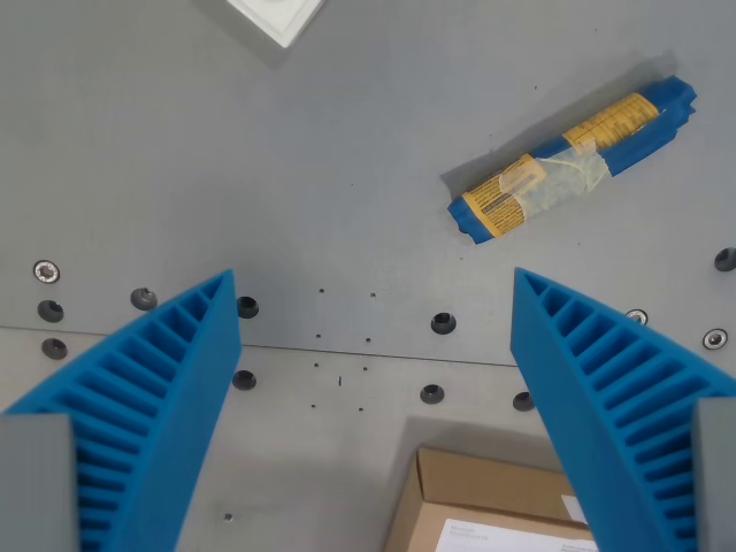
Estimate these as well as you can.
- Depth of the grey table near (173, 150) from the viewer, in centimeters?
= 43.6
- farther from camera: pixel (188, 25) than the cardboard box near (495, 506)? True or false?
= False.
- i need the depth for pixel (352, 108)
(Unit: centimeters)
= 42.5
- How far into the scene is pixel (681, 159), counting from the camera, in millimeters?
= 440
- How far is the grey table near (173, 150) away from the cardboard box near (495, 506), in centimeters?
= 32.3
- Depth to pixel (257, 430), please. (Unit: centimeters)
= 53.0
